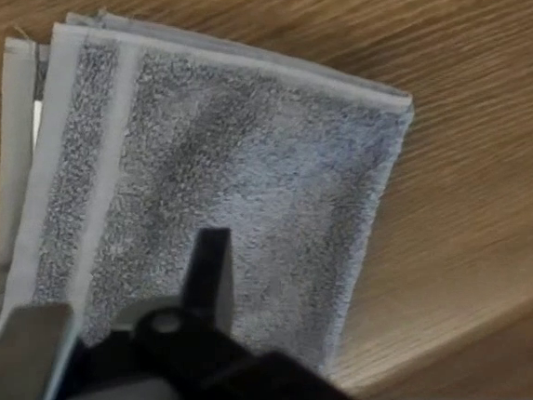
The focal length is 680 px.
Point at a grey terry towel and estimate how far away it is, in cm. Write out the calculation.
Pixel: (206, 132)
Opposite edges: (32, 164), (367, 238)
Size in pixels = sqrt((367 - 32)**2 + (238 - 164)**2) = 343 px
Physical size ~ 15.7 cm
Distance = focal length * physical size / size in pixels = 680 * 15.7 / 343 = 31.1 cm
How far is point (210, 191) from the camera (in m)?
0.31
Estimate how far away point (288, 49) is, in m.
0.33
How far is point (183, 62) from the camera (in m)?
0.29
